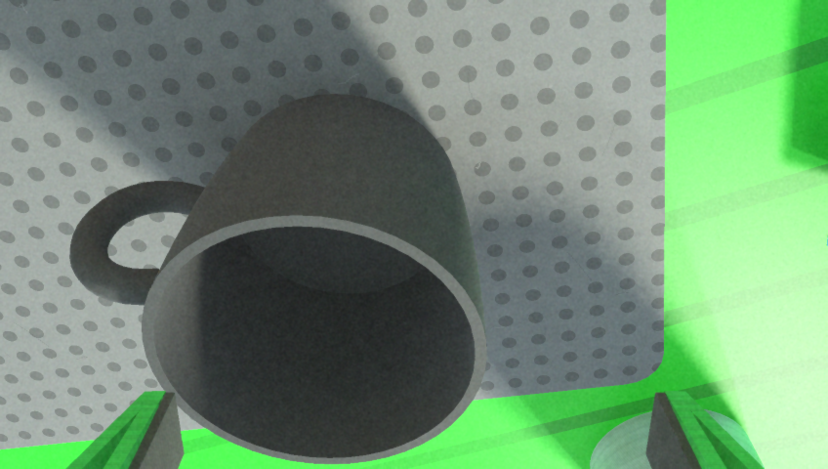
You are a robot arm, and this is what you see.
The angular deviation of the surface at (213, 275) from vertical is 5 deg.
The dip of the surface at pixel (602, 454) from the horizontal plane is 85 deg.
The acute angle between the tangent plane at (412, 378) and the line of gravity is 3 deg.
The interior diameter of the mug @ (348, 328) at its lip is 3.3 inches.
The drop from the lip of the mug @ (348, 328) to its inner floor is 2.7 inches.
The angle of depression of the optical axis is 54 deg.
